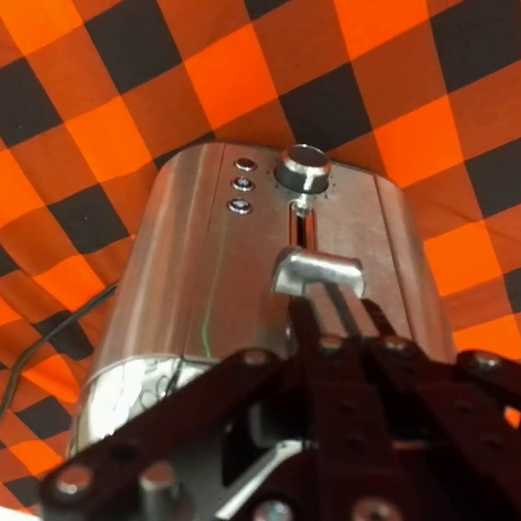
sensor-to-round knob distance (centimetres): 25
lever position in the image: 318,267
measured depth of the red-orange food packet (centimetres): can't see any red-orange food packet
